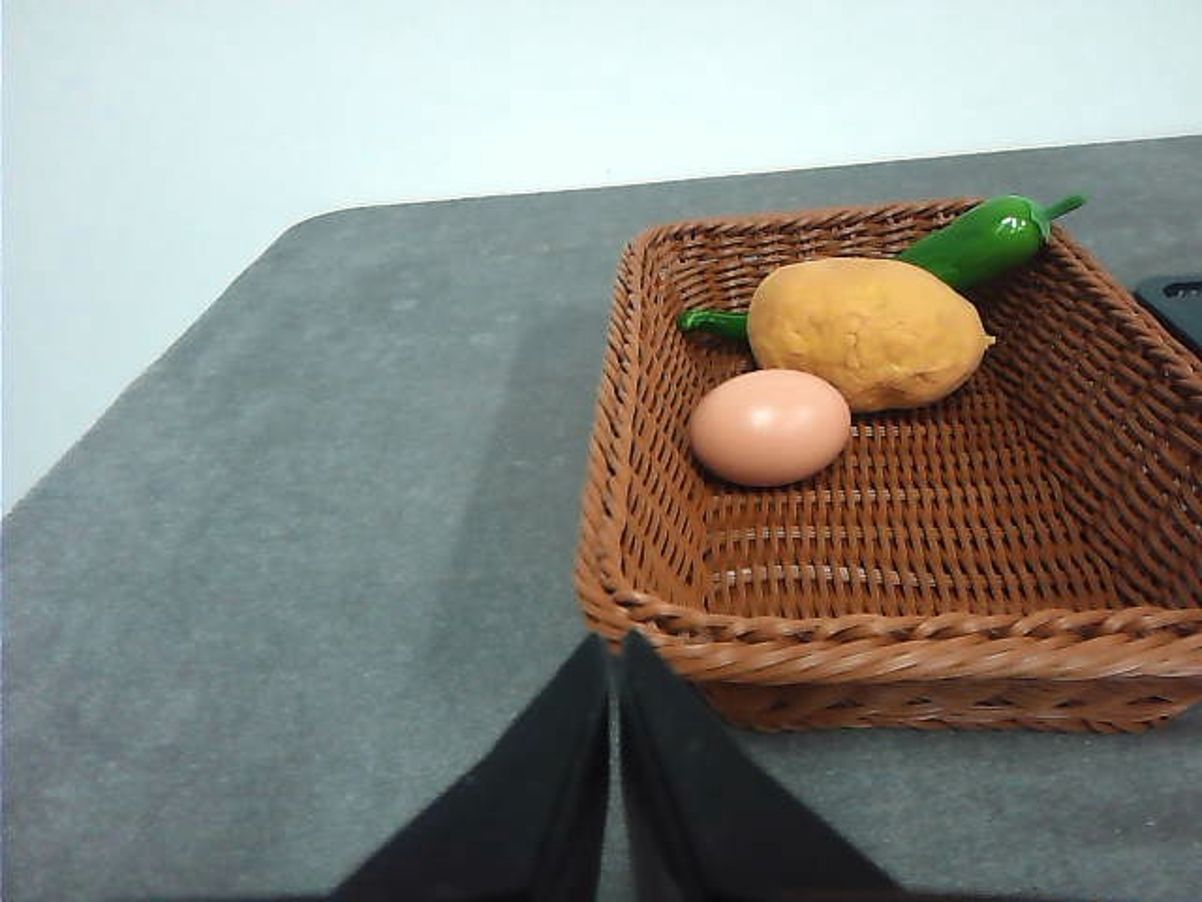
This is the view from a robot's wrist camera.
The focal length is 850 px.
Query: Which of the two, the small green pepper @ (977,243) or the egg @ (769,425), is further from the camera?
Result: The small green pepper.
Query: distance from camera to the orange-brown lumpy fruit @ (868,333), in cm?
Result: 32.6 centimetres.
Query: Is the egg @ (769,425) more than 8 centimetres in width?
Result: No.
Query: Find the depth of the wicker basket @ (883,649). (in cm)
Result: 19.2 centimetres.
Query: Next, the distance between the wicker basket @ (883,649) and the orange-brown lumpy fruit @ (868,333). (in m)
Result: 0.165 metres.
